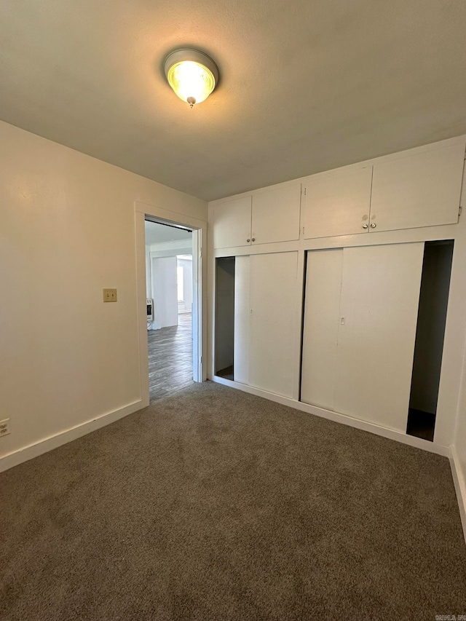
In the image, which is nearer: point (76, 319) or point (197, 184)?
point (76, 319)

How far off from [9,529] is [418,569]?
7.02 ft

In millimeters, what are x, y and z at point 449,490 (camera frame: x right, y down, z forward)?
(1444, 1199, 1649)

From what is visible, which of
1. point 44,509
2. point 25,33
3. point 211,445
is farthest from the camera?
point 211,445

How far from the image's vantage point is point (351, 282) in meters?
2.36

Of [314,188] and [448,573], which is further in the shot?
[314,188]

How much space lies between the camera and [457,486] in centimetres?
164

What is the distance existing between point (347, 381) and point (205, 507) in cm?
167

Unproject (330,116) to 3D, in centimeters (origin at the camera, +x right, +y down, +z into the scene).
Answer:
(64, -126, 160)

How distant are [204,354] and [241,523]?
2184 mm

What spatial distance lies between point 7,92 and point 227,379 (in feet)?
10.5

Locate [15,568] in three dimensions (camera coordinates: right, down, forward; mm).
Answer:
(-1039, 1232, 1183)

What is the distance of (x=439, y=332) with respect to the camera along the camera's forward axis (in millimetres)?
2480

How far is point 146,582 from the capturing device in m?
1.14

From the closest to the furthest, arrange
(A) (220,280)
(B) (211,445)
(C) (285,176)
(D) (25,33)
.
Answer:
(D) (25,33) → (B) (211,445) → (C) (285,176) → (A) (220,280)

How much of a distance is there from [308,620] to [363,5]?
2.48 meters

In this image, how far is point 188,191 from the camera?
2936 millimetres

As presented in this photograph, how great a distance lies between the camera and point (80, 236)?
7.05 ft

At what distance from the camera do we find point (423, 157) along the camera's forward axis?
76.5 inches

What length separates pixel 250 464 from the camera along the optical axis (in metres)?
1.89

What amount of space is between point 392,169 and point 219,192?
1776 mm

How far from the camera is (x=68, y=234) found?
6.81 feet

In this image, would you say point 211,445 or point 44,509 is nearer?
point 44,509
